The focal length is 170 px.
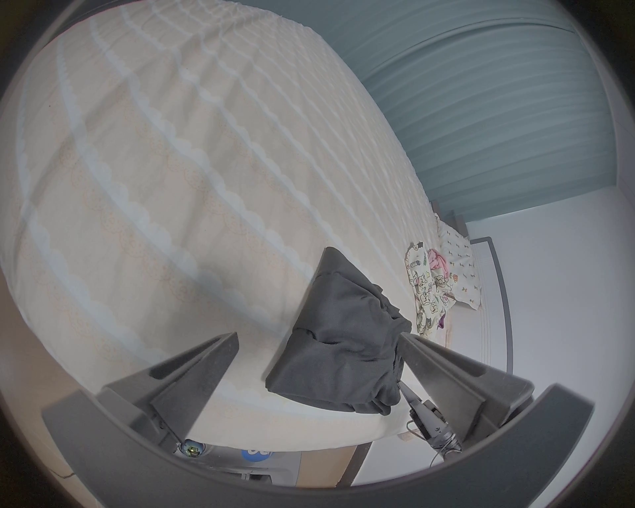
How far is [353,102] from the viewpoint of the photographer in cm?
50.2

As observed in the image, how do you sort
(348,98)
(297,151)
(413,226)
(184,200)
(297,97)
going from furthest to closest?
(413,226) → (348,98) → (297,97) → (297,151) → (184,200)

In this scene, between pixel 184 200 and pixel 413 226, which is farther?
pixel 413 226

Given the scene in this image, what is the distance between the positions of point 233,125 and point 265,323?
0.23 meters

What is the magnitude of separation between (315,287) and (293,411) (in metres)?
0.15

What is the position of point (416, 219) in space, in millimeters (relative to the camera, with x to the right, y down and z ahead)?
(449, -156, 700)

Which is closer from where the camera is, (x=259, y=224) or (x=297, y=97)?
(x=259, y=224)

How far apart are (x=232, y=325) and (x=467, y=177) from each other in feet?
6.24

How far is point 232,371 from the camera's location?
12.7 cm

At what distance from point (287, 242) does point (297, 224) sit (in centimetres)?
2.9

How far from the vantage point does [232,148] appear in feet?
0.54

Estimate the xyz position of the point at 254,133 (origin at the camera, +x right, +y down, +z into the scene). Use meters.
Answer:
(-0.081, -0.158, 0.188)

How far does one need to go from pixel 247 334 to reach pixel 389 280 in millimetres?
328

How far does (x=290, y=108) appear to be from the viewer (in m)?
0.25

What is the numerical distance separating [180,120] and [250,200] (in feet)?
0.40

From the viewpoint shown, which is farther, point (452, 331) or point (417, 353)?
point (452, 331)

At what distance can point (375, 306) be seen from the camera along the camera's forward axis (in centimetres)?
24.1

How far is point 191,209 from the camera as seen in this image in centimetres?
12.9

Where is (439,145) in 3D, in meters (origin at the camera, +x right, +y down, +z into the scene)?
(1.005, -0.897, 1.071)

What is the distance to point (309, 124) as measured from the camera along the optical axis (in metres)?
0.28

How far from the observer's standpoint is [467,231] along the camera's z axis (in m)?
1.35

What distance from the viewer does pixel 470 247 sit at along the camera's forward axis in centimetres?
117.8

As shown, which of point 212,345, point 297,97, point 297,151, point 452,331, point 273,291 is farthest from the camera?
point 452,331
